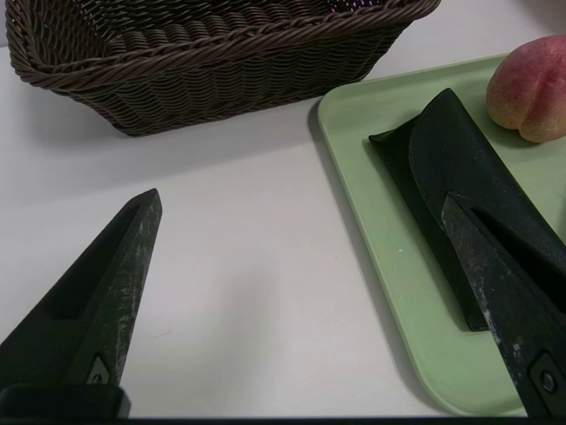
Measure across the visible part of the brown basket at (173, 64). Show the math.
Actual size ~ 26.6 cm
Opposite edges: (13, 67), (371, 67)
Size in the image = 371 - 13 = 358 px
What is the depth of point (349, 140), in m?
0.32
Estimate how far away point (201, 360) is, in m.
0.24
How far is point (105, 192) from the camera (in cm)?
30.6
